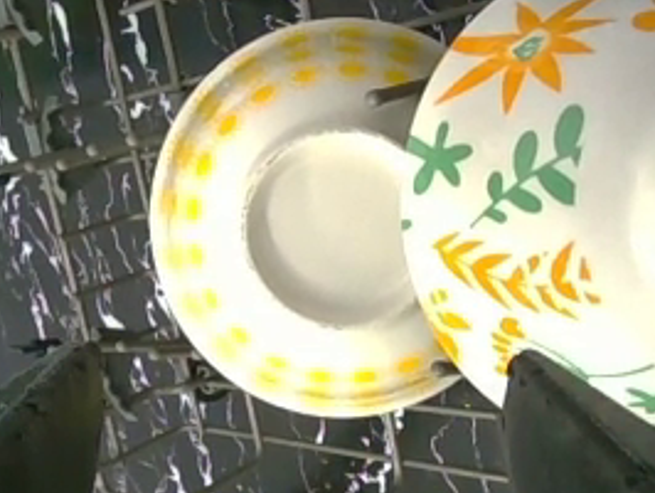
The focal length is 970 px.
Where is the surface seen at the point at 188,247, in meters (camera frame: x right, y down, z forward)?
(-0.038, 0.000, 0.264)

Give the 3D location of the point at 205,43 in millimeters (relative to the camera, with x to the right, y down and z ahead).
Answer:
(-60, -99, 471)

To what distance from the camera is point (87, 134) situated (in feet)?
1.862

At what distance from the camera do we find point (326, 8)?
411 mm

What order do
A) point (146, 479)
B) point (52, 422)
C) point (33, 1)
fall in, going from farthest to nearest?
point (146, 479)
point (33, 1)
point (52, 422)

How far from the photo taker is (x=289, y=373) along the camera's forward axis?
0.870ft

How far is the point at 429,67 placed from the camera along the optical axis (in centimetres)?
26.2

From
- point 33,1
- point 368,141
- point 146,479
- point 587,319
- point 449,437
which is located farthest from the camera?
point 146,479

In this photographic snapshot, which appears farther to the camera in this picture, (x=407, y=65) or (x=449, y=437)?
(x=449, y=437)

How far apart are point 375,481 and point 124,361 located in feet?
0.675

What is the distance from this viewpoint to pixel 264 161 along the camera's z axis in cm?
24.8

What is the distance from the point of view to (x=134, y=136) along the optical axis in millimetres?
522

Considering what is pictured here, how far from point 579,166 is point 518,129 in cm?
1.7

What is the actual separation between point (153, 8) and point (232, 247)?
0.277 meters

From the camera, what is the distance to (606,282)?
0.188m

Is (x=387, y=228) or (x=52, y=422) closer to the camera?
(x=52, y=422)

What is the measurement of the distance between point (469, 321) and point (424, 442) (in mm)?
239

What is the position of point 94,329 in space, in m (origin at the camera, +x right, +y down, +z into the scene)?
(-0.148, 0.053, 0.612)

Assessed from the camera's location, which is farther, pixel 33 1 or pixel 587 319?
pixel 33 1

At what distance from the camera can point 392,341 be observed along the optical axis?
0.255 metres

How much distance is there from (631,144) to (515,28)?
0.148ft

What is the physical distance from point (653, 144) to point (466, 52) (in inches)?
2.14

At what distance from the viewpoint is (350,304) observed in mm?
250
